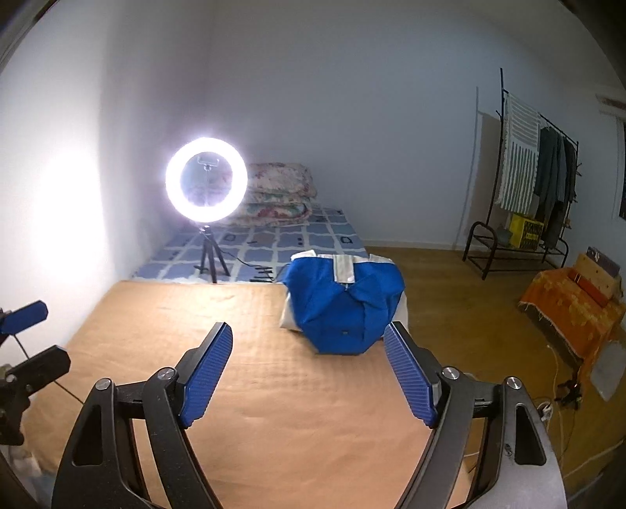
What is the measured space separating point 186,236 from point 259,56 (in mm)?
1216

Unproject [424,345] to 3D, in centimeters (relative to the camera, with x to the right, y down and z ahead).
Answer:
(48.2, 36.2, 87.4)

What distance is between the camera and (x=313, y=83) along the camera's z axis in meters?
1.24

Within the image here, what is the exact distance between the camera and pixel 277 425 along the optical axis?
13.18 inches

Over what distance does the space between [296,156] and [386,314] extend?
1.22m

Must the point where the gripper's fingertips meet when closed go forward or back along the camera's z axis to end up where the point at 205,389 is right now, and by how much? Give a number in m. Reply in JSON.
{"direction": "back", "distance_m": 0.046}

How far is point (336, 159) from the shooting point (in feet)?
4.86

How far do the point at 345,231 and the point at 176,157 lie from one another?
2.925ft

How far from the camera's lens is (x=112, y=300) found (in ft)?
1.91

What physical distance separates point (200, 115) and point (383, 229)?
1.48m

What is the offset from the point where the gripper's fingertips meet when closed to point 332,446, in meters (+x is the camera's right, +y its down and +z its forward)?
(0.039, 0.276, 0.179)

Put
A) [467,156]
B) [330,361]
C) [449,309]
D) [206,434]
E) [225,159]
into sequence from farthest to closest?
1. [467,156]
2. [449,309]
3. [225,159]
4. [330,361]
5. [206,434]

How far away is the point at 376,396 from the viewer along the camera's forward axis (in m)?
0.41

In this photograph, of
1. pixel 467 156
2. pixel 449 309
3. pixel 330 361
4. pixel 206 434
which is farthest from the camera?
pixel 467 156

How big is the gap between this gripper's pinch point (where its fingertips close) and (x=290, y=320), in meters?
0.46

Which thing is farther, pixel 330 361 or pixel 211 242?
pixel 211 242

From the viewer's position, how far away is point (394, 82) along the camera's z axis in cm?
124.4

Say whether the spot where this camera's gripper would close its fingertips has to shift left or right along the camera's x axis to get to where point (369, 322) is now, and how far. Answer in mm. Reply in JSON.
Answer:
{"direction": "right", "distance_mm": 145}

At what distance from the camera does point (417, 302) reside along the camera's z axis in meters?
1.16

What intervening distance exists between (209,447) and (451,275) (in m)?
1.63

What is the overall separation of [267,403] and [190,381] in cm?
37.1

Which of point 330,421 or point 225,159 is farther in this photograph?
point 225,159

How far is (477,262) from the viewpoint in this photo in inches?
62.69

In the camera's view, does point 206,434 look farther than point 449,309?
No

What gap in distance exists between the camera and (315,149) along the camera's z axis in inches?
56.81

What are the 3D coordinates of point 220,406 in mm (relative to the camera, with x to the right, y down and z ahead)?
(-161, 271, 360)

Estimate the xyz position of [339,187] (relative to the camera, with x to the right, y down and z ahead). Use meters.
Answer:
(0.210, -0.474, 1.573)
